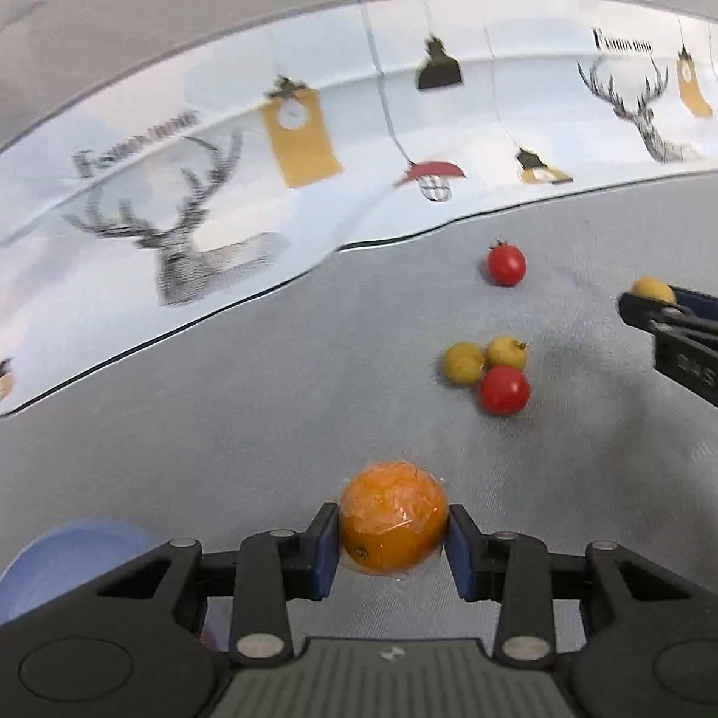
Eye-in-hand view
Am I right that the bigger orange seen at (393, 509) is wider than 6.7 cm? nope
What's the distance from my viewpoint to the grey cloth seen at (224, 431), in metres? roughly 0.277 m
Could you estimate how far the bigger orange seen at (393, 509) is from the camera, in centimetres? roughly 13.1 cm
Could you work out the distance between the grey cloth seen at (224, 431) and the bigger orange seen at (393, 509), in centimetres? roughly 18.4 cm
